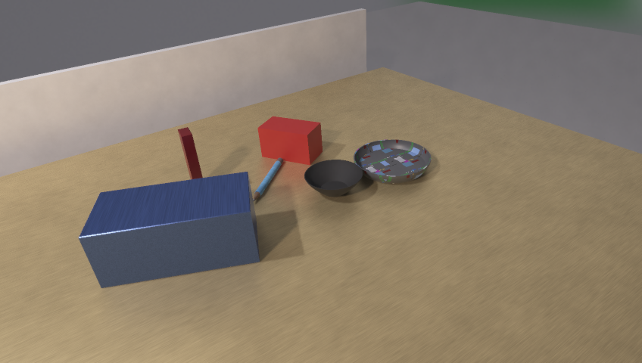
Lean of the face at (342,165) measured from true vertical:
36 degrees
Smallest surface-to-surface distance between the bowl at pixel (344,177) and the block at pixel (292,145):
0.05 meters
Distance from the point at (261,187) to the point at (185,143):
0.13 meters
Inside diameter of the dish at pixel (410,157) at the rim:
0.12 meters
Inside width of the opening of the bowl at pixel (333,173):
0.09 meters
